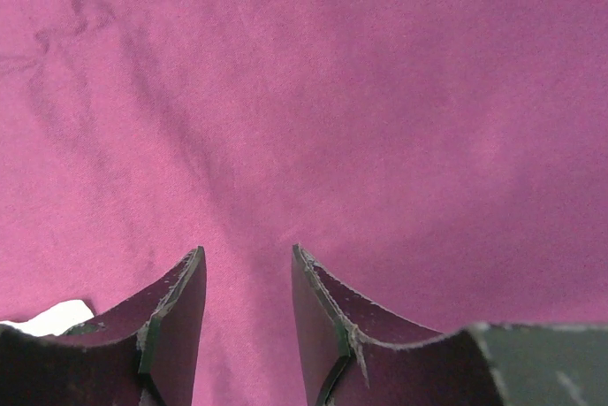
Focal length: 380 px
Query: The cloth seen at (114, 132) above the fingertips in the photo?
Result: Yes.
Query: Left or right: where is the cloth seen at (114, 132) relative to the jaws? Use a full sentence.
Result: From the hand's current position, the cloth seen at (114, 132) is to the left.
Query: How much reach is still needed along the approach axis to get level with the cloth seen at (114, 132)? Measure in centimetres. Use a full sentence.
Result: In the pointing direction, the distance still to close between the jaws and the cloth seen at (114, 132) is 7.8 centimetres.
